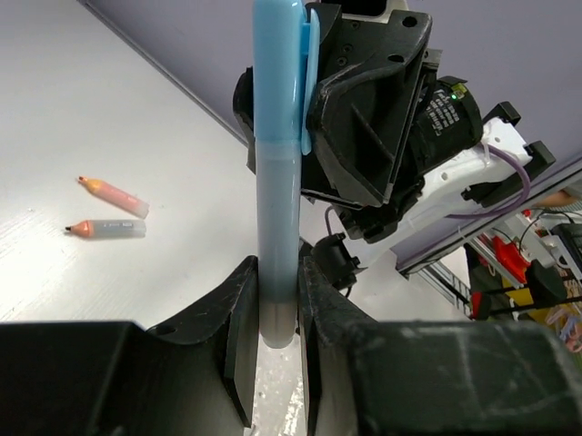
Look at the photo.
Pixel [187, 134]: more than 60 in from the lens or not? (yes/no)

No.

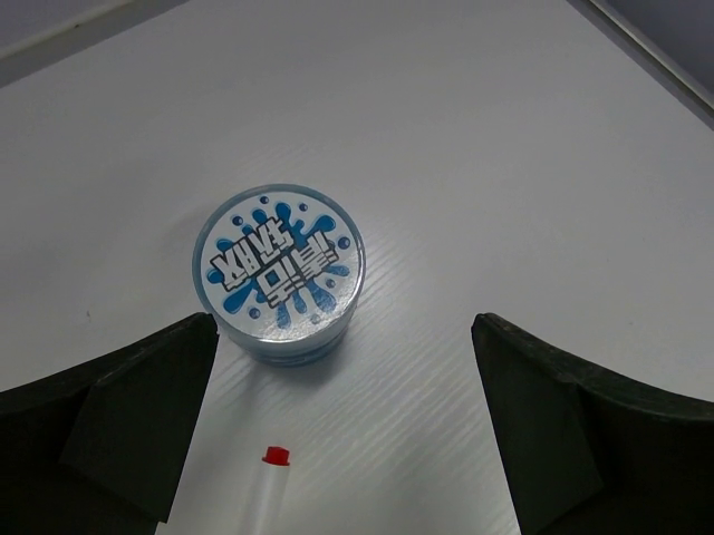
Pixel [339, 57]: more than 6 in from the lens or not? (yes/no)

Yes.

